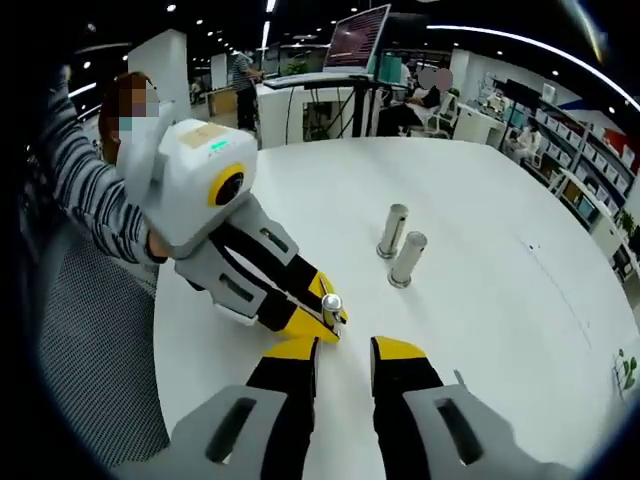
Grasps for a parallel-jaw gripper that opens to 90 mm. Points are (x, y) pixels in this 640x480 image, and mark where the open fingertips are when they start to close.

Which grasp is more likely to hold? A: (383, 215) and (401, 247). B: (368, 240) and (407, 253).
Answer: A

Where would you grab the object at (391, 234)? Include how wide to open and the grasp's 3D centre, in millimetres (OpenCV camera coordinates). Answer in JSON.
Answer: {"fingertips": [[375, 224], [410, 236]], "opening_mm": 41, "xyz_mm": [67, -15, 226]}

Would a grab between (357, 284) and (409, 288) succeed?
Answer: No

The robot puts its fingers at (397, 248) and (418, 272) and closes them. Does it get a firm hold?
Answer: Yes

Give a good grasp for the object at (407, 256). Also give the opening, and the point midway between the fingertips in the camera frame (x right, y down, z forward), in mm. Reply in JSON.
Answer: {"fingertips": [[390, 256], [425, 263]], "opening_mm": 38, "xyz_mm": [74, 16, 198]}

